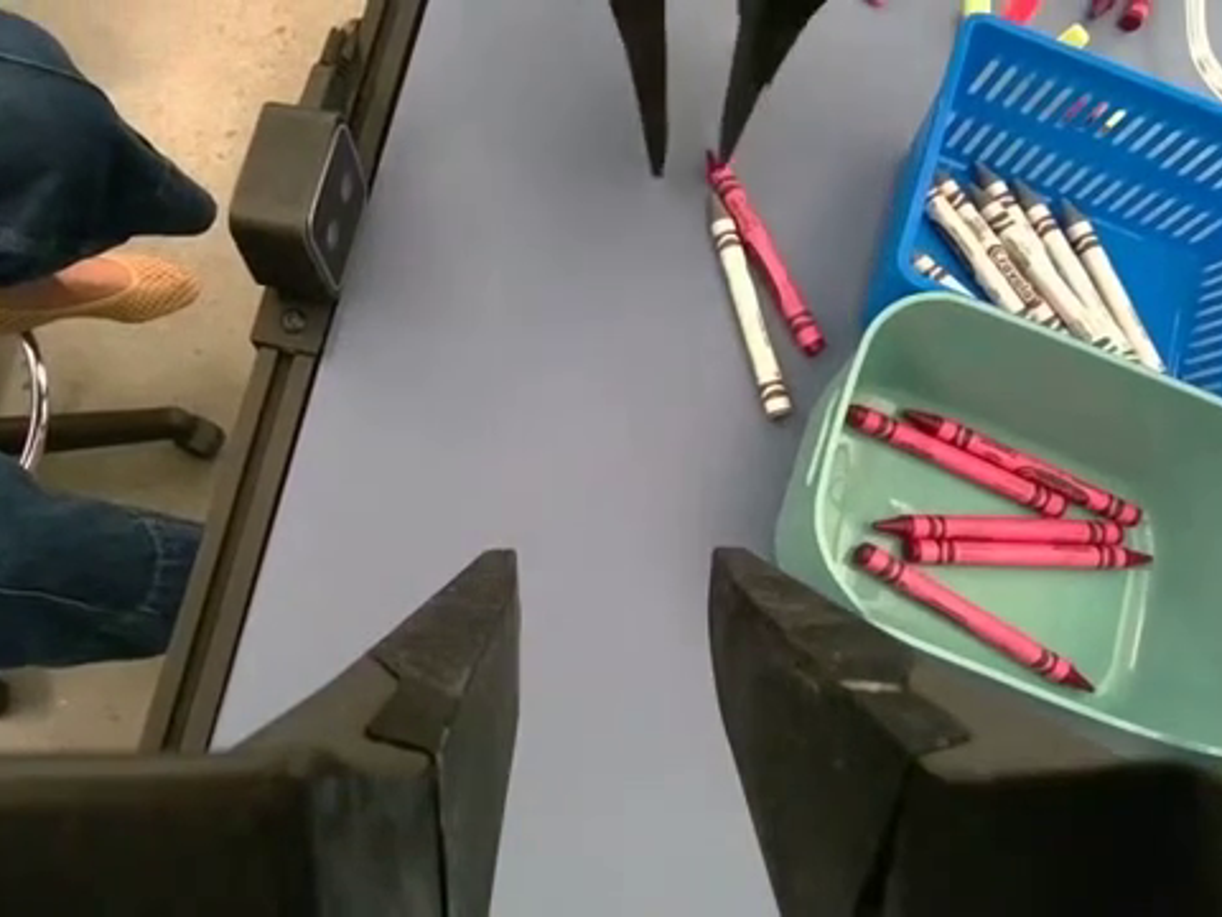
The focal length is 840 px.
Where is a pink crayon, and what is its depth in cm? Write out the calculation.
Position in the image: (996, 635)
Edges: (857, 551), (1089, 689)
Size in pixels = sqrt((1089 - 857)^2 + (689 - 551)^2) = 270 px
True size: about 9.1 cm
Distance = focal length * true size / size in pixels = 840 * 9.1 / 270 = 28.3 cm
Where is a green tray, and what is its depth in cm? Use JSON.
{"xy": [1179, 449], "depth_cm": 27.5}
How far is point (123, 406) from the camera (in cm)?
105.6
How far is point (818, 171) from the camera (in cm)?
32.8
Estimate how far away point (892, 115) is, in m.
0.338
